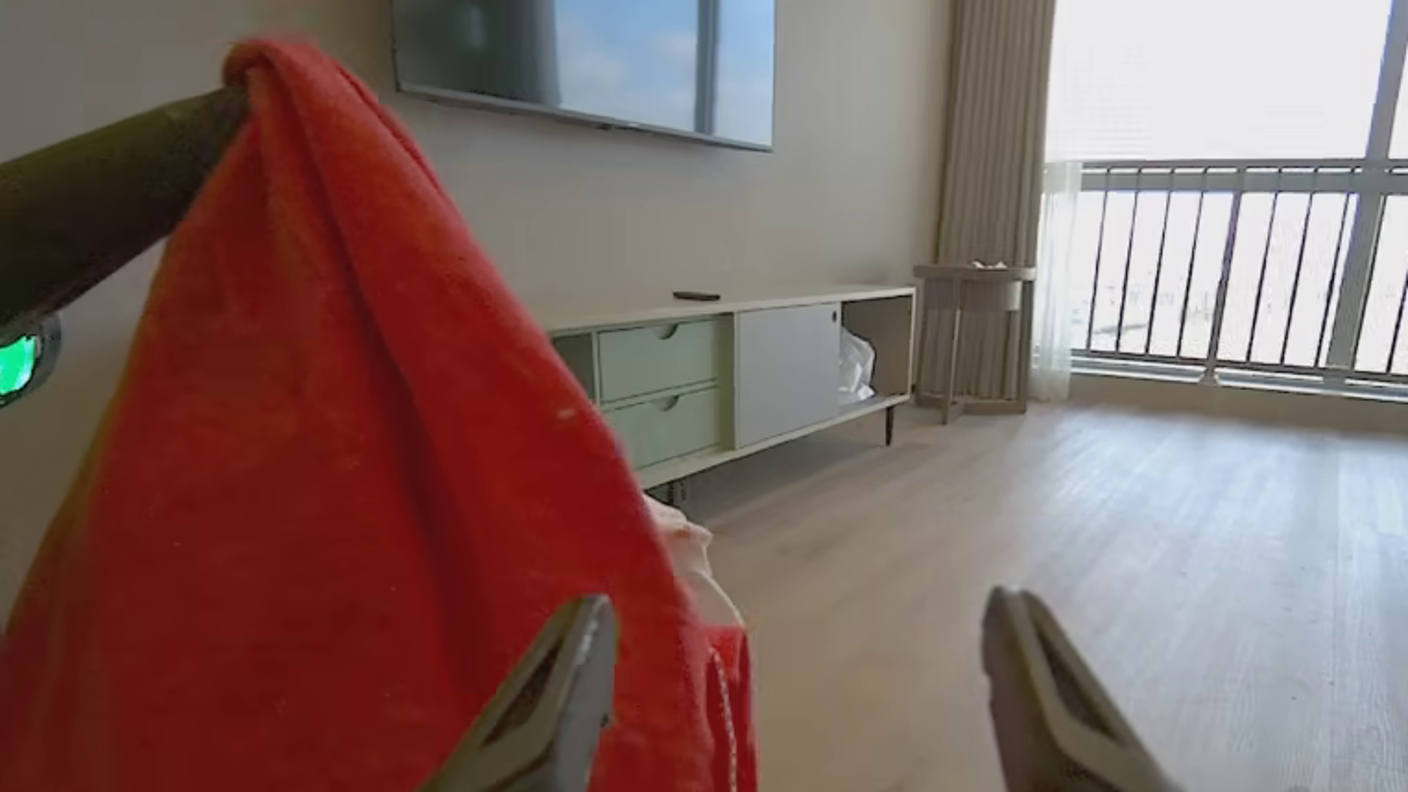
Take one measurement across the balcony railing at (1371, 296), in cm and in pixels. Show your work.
Physical size ≈ 68.1 cm
Edge pixels: (1371, 170), (1371, 384)
Size in the image = 384 - 170 = 214 px
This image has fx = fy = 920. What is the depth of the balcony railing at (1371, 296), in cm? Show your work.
Depth = focal length · physical size / size in the image = 920 · 68.1 / 214 = 292.8 cm
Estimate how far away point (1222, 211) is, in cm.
308.0
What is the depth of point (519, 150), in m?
1.836
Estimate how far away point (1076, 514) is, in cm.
208.2
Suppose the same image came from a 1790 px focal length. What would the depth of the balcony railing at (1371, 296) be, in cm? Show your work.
Depth = focal length · physical size / size in the image = 1790 · 68.1 / 214 = 569.6 cm
